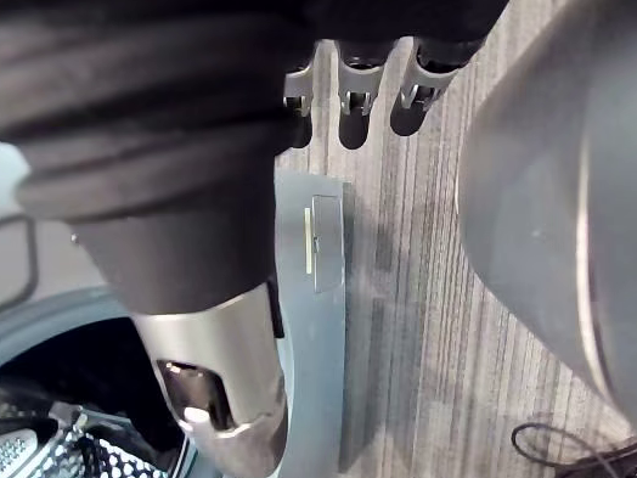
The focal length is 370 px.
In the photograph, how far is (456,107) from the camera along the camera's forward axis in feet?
1.749

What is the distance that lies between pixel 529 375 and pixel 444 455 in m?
0.187

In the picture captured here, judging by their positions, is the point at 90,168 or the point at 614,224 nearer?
the point at 90,168

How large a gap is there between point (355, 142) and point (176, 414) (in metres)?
0.153

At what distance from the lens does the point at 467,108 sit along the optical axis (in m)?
0.528

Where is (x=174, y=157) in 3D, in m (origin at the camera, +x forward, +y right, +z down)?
(0.049, -0.020, -0.011)

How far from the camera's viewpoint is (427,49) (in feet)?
0.370

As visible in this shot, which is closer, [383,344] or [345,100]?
[345,100]

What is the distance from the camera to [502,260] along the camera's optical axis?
0.159 metres

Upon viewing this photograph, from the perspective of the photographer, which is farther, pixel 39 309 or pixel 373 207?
pixel 373 207

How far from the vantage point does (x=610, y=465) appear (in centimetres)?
48.3

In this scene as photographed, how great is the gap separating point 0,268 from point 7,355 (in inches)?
2.09

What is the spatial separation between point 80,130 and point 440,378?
61.6 centimetres

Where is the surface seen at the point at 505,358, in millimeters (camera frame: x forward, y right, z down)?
(534, 265, 170)

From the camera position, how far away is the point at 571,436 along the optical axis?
506 mm

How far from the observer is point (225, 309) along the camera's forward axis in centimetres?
6.0

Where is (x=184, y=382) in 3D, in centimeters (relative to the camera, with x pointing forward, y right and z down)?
(6.5, -2.4, 2.6)

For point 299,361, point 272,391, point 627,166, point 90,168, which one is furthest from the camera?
point 299,361

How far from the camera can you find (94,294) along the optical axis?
0.823ft

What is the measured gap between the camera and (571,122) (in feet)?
0.372

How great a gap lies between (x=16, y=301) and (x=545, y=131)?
0.926ft

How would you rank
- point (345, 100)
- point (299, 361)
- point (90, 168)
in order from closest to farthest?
point (90, 168), point (345, 100), point (299, 361)

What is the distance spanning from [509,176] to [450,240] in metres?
0.422
